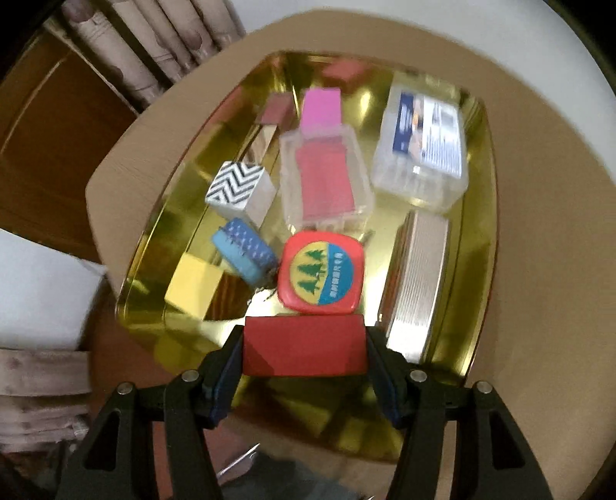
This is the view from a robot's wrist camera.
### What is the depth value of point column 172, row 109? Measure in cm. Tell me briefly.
From the lens, point column 172, row 109 is about 21.3 cm away.

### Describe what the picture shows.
A black two-fingered gripper holds a red block above a shiny gold tray of small boxes, blocks and plastic containers on a brown surface.

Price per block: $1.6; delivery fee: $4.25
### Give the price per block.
$1.6

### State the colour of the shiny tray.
The shiny tray is gold.

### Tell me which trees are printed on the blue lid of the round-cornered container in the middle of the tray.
The container is red, not blue; it shows green pine trees.

